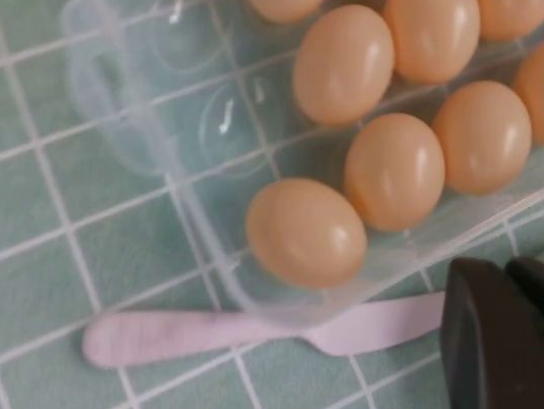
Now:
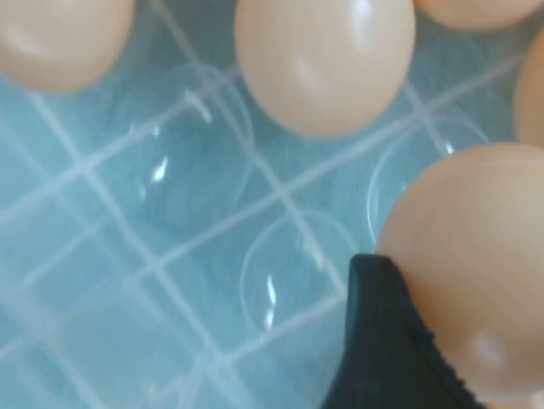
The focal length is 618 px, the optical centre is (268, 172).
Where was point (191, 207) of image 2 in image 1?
[172, 71]
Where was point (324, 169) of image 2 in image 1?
[267, 60]
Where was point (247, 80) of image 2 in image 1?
out of view
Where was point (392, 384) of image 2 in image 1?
on the gripper
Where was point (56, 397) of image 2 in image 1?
[27, 205]
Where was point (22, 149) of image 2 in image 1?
[60, 9]
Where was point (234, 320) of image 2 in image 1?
[186, 158]
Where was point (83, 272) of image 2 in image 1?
[79, 106]
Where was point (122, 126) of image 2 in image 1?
[137, 8]
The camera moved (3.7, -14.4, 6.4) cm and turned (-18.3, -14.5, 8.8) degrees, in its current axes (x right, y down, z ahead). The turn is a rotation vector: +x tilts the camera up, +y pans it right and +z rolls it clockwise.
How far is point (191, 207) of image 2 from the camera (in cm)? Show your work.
In image 1: (172, 71)
Lens distortion: small
With the camera's turn undone = (172, 71) rotated by (18.3, 14.5, -8.8) degrees = (296, -143)
Shift in y = -143 - 207 = -350 px
Pixels from centre = -143 - 172 = -315 px
Depth = (focal length * move down - pixels from centre * move ahead) / shift = (618 * (-14.4) - (-315) * 6.4) / (-350) = (-8899.2 - (-2016)) / (-350) = -6883.2 / (-350) = 19.7 cm
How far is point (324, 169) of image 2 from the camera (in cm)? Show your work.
In image 1: (267, 60)
Lens distortion: small
With the camera's turn undone = (267, 60) rotated by (18.3, 14.5, -8.8) degrees = (400, -184)
Shift in y = -184 - 169 = -353 px
Pixels from centre = -184 - 172 = -356 px
Depth = (focal length * move down - pixels from centre * move ahead) / shift = (618 * (-14.4) - (-356) * 6.4) / (-353) = (-8899.2 - (-2278.4)) / (-353) = -6620.8 / (-353) = 18.8 cm
